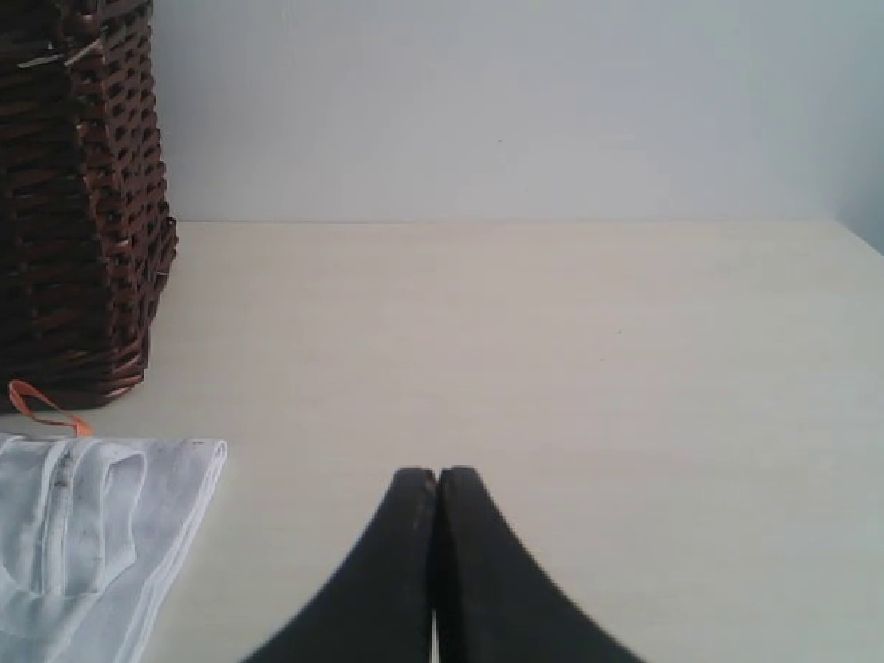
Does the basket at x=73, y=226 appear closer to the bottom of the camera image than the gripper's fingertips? no
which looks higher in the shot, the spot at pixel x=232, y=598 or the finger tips the finger tips
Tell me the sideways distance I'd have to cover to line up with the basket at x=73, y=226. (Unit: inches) left: 7.3 in
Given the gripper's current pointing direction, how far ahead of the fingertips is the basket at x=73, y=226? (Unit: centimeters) 27.5 cm
